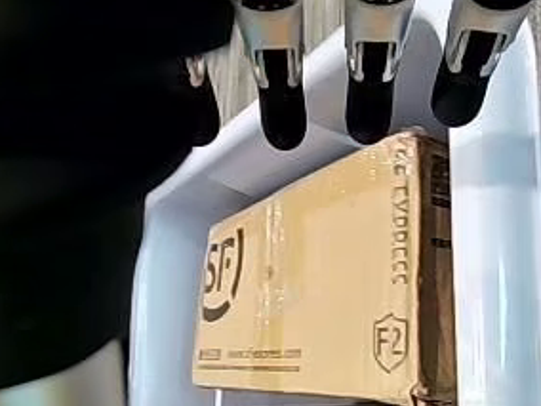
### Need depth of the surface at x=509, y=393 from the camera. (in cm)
roughly 13.8 centimeters

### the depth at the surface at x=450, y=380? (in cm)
roughly 22.3 centimeters

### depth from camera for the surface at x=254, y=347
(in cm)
roughly 34.3 centimeters

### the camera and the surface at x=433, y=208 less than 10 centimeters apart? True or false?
false

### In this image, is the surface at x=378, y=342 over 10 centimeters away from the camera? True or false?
true

